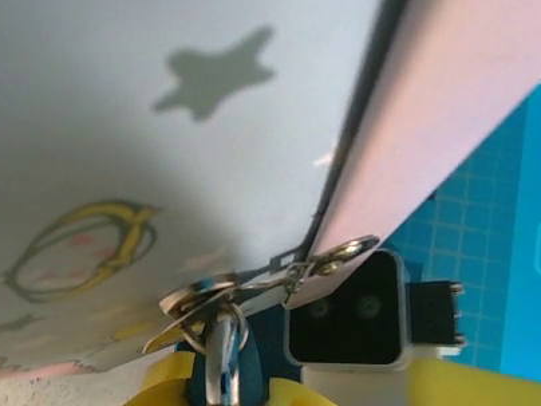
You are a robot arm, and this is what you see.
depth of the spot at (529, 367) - 68.5 centimeters.
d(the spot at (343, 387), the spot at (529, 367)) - 59.8 centimeters.
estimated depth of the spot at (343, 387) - 18.9 centimeters.
